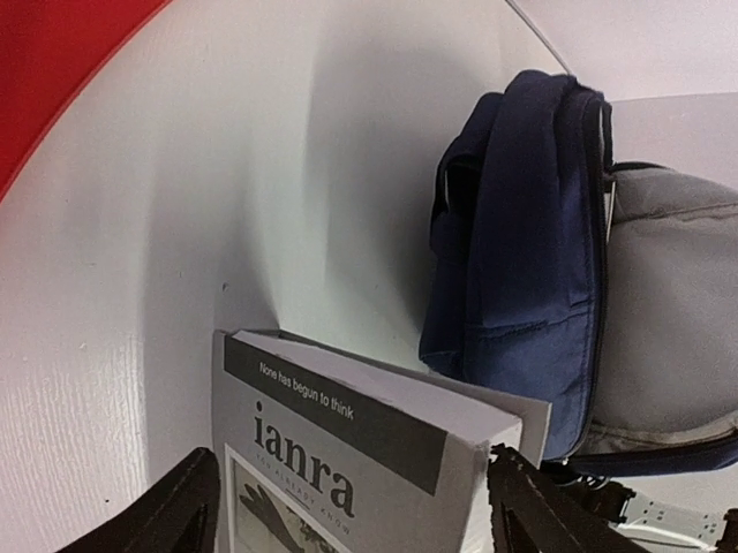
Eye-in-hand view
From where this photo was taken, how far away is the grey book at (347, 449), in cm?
11.8 centimetres.

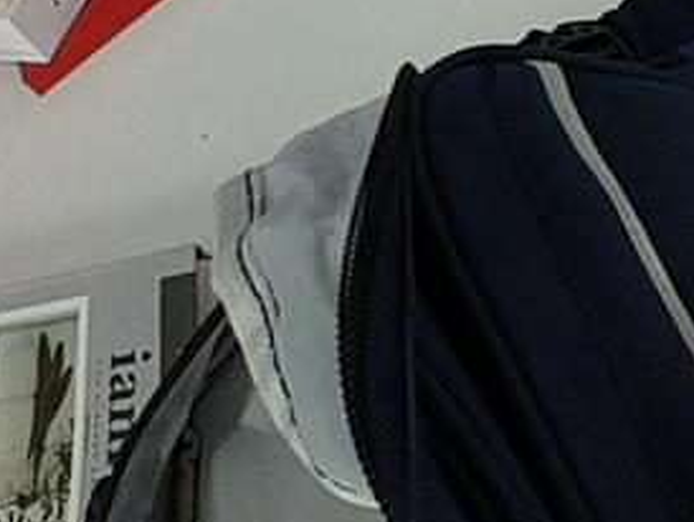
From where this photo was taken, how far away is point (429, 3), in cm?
44.1 centimetres.

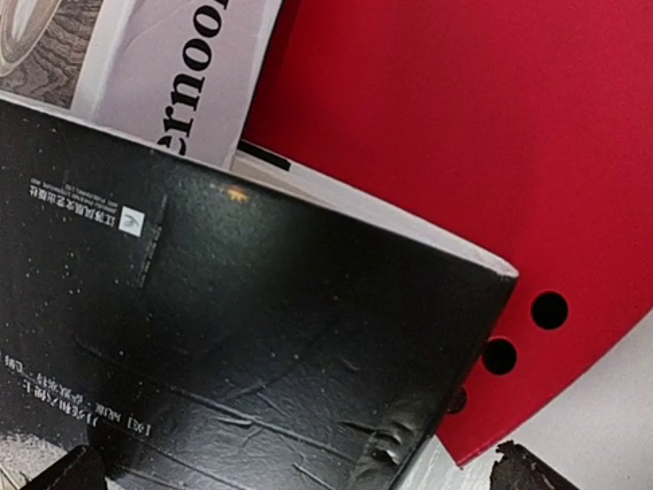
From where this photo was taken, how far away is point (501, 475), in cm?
9.4 centimetres.

